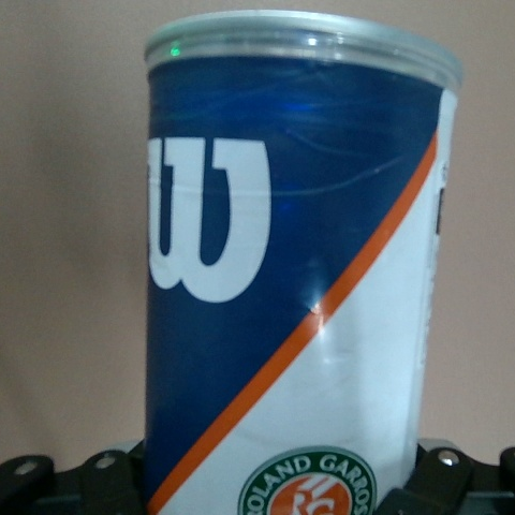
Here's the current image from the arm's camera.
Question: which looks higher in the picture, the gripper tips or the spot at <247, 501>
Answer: The gripper tips

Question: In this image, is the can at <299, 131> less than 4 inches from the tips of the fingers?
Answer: No

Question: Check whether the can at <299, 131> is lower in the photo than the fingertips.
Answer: No

